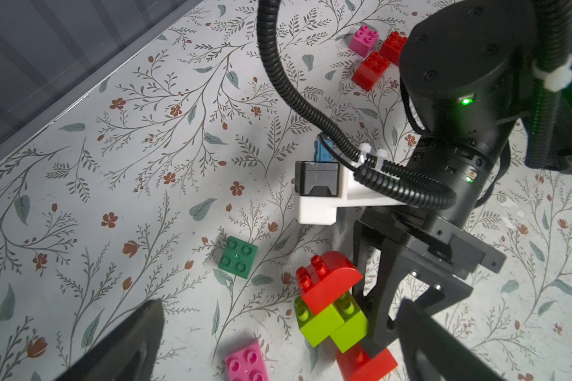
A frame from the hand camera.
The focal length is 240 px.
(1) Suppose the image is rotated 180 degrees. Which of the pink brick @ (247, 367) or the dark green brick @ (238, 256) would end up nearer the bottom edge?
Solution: The dark green brick
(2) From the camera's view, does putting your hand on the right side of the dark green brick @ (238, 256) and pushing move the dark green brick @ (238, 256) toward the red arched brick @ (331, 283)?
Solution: No
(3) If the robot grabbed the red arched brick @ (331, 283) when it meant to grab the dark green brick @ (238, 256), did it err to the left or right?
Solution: Right
